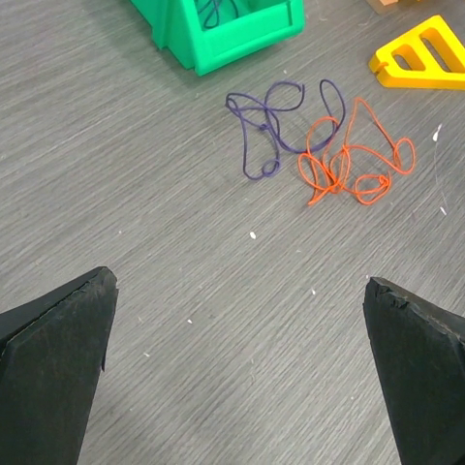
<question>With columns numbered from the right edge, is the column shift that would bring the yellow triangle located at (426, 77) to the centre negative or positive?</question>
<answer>positive</answer>
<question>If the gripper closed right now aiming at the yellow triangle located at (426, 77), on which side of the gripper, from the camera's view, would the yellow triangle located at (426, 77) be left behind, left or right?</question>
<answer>right</answer>
